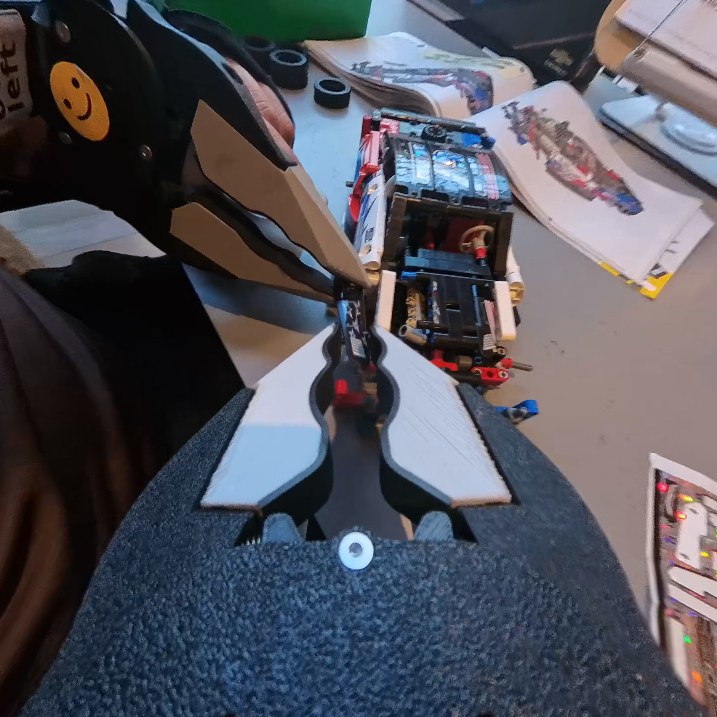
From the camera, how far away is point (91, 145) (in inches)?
5.43

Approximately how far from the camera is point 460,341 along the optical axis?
0.16 metres

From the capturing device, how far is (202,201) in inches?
5.72

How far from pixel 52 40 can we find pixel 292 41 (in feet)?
1.44

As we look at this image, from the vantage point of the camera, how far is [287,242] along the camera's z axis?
182 millimetres

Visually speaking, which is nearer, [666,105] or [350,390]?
[350,390]

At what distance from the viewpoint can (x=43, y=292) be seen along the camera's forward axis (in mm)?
266

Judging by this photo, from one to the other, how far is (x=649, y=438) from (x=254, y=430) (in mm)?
254

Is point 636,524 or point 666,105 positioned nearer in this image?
point 636,524

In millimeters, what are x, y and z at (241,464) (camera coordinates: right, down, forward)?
(-28, 25, 71)

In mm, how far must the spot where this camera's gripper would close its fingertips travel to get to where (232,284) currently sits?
116

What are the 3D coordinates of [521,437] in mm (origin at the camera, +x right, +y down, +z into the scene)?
(43, 21, 79)

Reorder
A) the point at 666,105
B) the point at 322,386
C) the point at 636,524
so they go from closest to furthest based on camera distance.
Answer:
1. the point at 322,386
2. the point at 636,524
3. the point at 666,105

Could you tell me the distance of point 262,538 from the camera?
62mm

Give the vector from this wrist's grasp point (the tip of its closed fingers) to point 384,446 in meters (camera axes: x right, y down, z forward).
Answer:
(0.007, 0.036, -0.076)

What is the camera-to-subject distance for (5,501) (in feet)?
0.45

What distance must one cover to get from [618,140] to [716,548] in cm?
49.7

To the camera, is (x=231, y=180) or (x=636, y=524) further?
(x=636, y=524)

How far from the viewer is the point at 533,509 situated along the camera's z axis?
62 millimetres

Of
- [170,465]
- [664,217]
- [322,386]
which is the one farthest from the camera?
[664,217]

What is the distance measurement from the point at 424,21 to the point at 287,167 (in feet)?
2.23

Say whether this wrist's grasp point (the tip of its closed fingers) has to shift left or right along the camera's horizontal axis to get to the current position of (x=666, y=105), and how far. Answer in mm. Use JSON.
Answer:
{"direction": "right", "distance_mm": 481}

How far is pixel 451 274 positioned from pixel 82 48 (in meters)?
0.19

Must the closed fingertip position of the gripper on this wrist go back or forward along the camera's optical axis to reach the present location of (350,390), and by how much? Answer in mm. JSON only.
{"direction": "forward", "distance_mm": 25}

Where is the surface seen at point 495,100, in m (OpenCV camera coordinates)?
(0.162, -0.306, 0.356)

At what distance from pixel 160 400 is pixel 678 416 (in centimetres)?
40.3

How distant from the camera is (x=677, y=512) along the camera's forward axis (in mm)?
178
